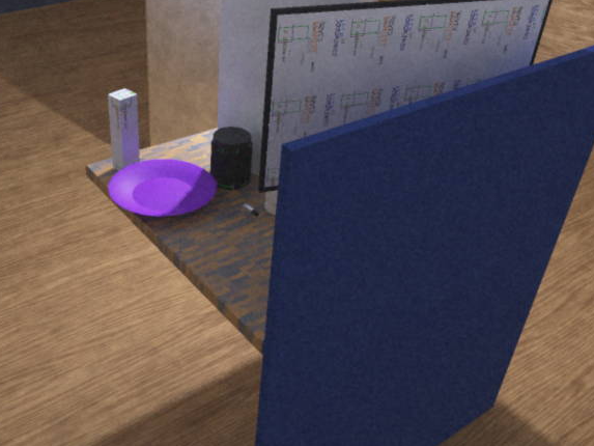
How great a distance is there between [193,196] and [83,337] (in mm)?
783

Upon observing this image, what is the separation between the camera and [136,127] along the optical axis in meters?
1.421

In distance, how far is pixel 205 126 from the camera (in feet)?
8.597

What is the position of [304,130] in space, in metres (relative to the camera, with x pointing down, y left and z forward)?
(-0.164, -0.013, 1.208)

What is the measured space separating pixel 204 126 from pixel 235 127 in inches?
47.91

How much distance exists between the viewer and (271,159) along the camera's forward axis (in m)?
1.214

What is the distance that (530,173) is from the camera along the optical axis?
131.4 cm

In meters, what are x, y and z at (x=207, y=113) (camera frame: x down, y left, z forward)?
(-0.420, 0.342, 2.590)

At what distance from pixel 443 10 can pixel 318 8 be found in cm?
23.7

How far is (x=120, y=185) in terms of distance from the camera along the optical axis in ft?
4.563

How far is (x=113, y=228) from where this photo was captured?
2388mm

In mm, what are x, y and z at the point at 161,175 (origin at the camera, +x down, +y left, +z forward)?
(-102, 293, 1451)

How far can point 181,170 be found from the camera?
1.462 meters

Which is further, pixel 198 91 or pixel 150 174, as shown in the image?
pixel 198 91

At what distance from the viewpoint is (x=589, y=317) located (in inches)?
88.23

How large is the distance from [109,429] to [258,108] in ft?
2.964

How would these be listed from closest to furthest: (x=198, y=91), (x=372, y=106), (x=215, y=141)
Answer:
(x=372, y=106)
(x=215, y=141)
(x=198, y=91)

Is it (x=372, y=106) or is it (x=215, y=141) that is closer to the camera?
(x=372, y=106)

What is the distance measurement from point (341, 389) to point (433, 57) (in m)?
0.622

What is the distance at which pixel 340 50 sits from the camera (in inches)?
45.10

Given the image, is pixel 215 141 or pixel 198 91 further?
pixel 198 91

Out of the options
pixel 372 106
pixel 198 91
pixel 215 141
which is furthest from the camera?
pixel 198 91

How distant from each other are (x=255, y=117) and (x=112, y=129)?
304 millimetres
